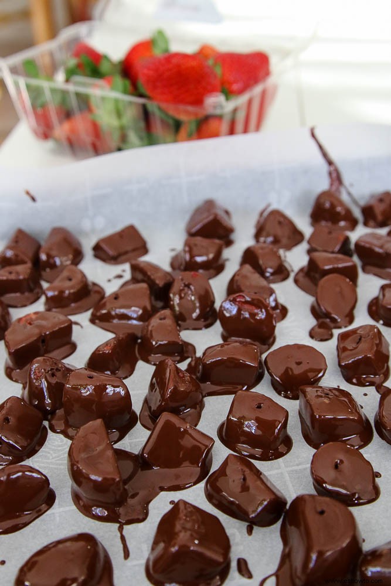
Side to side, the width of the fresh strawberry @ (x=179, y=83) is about 0.045 m.
